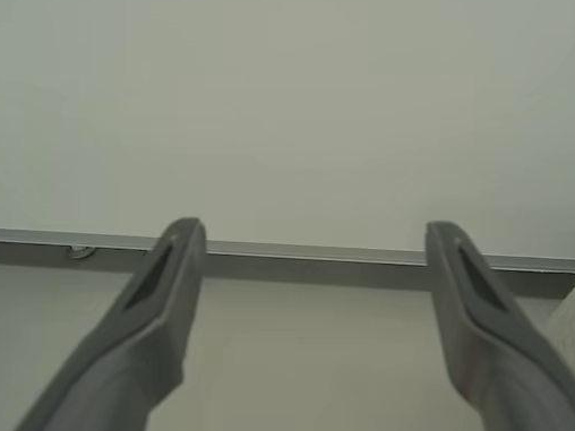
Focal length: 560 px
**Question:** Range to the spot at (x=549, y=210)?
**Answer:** Approximately 535mm.

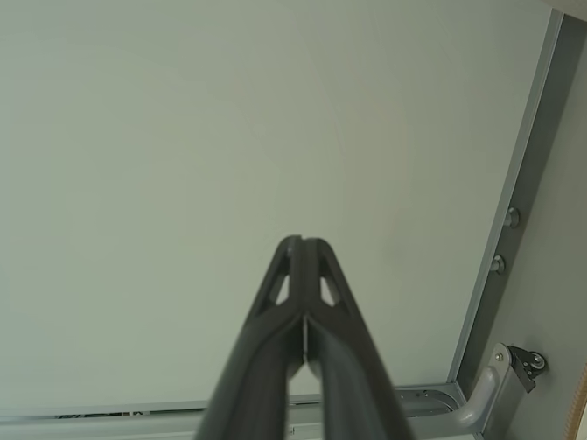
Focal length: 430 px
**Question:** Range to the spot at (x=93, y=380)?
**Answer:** Approximately 833mm.

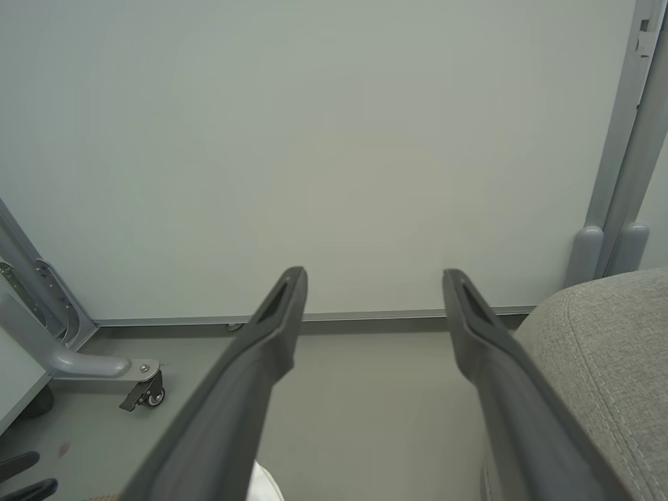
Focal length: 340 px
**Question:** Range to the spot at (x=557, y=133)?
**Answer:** Approximately 411mm.

